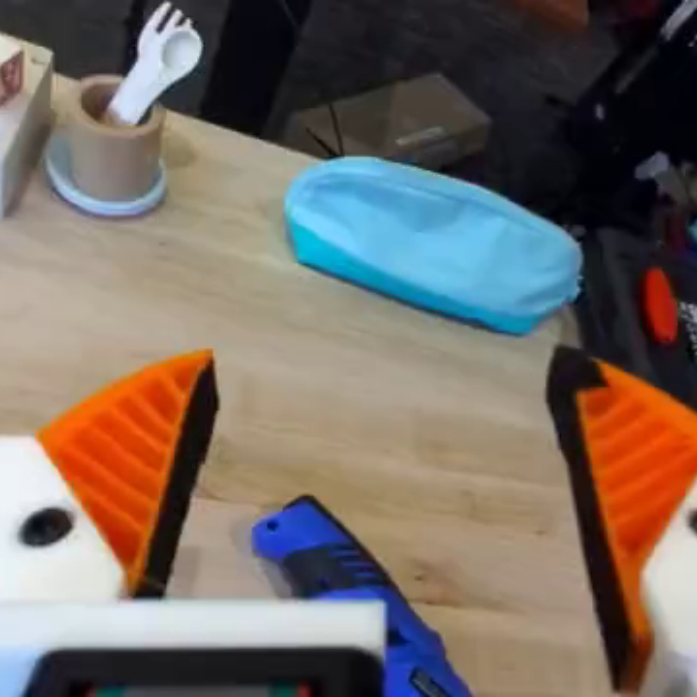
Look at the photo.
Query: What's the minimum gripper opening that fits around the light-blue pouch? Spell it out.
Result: Four inches.
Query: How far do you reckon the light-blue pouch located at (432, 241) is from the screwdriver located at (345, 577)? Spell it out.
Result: Ten inches.
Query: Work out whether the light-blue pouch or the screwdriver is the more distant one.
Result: The light-blue pouch.
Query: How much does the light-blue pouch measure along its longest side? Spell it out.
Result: Nine inches.
